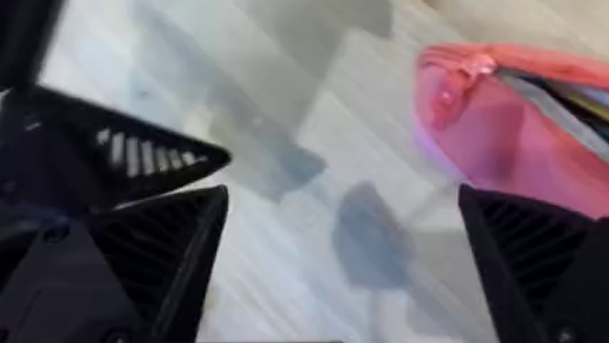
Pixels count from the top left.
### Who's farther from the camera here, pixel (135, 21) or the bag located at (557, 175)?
pixel (135, 21)

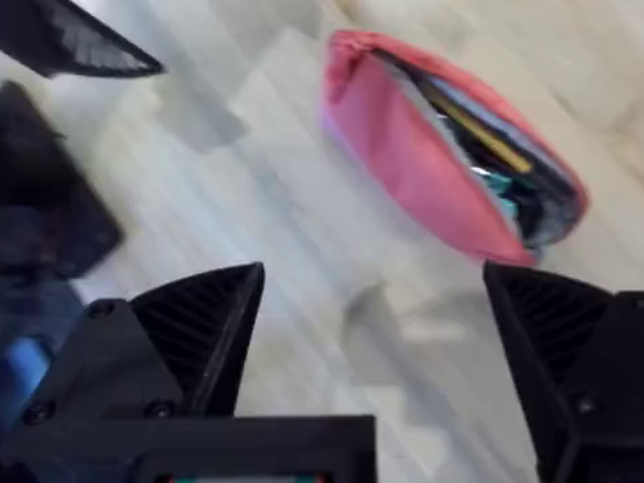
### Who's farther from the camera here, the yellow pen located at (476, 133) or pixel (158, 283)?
pixel (158, 283)

